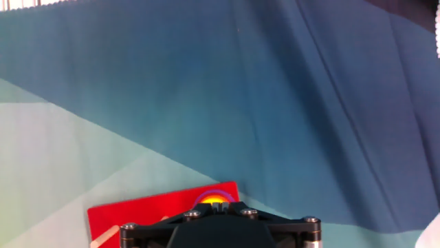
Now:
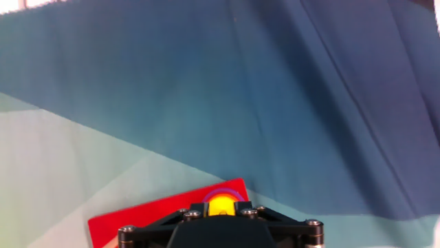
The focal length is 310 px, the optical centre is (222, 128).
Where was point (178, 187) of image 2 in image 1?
[174, 185]
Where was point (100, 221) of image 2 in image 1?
[98, 211]
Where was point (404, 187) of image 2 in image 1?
[389, 201]
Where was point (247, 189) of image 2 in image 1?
[239, 192]
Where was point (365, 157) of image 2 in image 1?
[354, 169]
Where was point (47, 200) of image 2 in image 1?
[49, 188]
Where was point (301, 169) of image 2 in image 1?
[292, 176]
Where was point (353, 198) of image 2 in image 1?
[339, 208]
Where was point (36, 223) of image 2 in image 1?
[38, 210]
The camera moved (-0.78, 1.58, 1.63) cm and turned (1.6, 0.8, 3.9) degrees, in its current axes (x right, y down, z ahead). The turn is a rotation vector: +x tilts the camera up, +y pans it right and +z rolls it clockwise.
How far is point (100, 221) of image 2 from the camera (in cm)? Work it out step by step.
Match in image 1: (98, 211)
Lens distortion: small
Without the rotation = (98, 211) rotated by (-1.6, -0.8, -3.9) degrees = (98, 229)
Shift in y = 229 - 221 = 8 px, too small to triangulate
Estimated depth ~ 34.7 cm
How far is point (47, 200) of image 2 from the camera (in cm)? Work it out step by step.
Match in image 1: (49, 188)
Lens distortion: small
Without the rotation = (49, 188) rotated by (-1.6, -0.8, -3.9) degrees = (47, 210)
Shift in y = 210 - 200 = 10 px
Pixels from centre = 210 - 128 = 82 px
Depth = (focal length * move down - pixels from centre * move ahead) / shift = (310 * 1.58 - 82 * 1.63) / 10 = (489.8 - 133.66) / 10 = 356.14 / 10 = 35.6 cm
